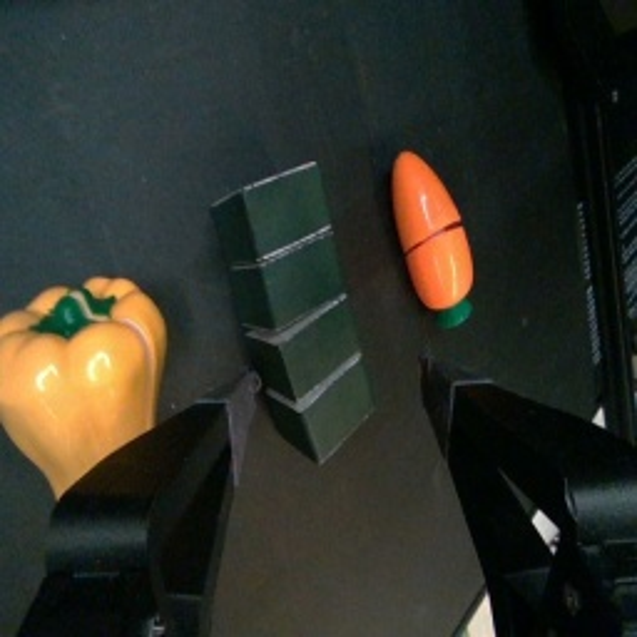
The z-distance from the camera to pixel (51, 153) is 14.6cm.
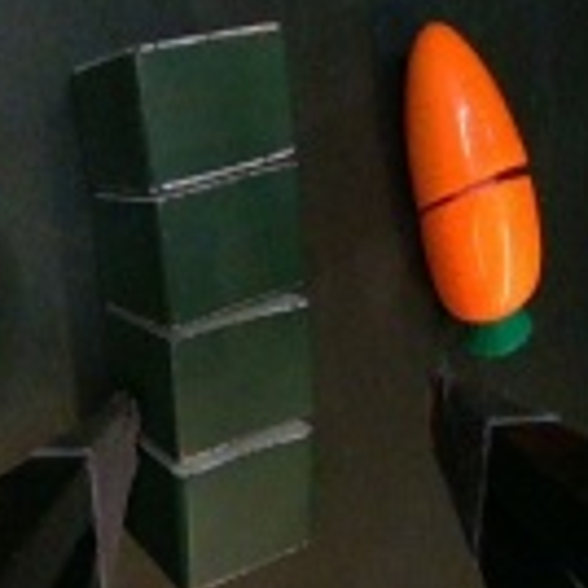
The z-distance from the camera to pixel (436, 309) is 25.0cm.
